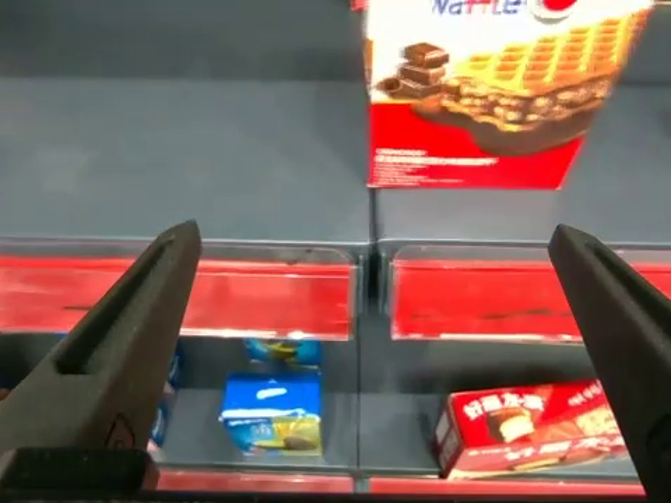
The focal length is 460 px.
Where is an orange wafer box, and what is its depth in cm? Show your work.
Pixel: (492, 70)
Endpoints: (369, 94), (608, 94)
Span in the image = 608 - 369 = 239 px
Actual span ~ 9.7 cm
Depth = focal length * actual span / span in the image = 460 * 9.7 / 239 = 18.7 cm
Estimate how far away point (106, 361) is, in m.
0.078
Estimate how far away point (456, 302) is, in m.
0.208
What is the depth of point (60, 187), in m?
0.234
